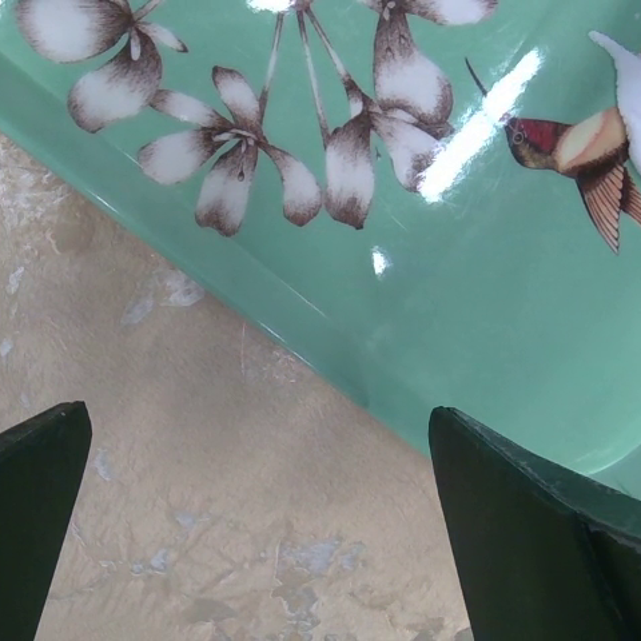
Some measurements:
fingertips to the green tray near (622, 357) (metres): 0.13
